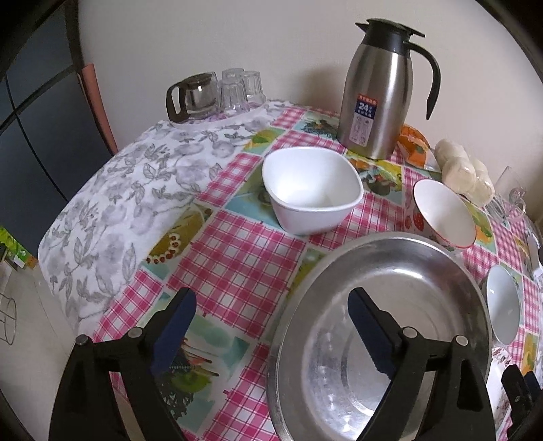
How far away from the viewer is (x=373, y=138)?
1.021 ft

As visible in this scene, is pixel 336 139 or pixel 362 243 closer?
pixel 362 243

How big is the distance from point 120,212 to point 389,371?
0.38 metres

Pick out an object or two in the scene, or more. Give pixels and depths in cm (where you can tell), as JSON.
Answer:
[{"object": "strawberry bowl", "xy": [441, 214], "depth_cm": 23.3}, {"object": "large steel plate", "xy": [400, 299], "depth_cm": 16.6}, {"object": "steel thermos jug", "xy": [380, 92], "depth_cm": 24.3}, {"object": "pale blue bowl", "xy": [504, 305]}, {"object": "white square bowl", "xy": [312, 190], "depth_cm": 28.4}]

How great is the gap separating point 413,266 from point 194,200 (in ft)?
0.94

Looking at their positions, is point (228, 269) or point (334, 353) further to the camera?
point (228, 269)

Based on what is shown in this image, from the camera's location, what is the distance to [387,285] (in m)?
0.17

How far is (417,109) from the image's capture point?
0.36m

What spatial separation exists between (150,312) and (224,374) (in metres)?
0.10

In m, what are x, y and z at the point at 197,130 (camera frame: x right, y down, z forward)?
(-0.168, -0.235, 0.414)

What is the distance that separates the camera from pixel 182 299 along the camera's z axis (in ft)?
0.28

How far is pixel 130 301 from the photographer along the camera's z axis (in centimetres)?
19.6

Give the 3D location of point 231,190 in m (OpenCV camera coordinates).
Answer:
(-0.057, -0.061, 0.294)

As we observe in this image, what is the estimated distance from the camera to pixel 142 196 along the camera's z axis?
295 millimetres

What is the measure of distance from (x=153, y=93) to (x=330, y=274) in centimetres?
98.0

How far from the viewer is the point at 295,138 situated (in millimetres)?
374

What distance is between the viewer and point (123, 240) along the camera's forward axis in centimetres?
24.8

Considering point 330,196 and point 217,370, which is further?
point 330,196
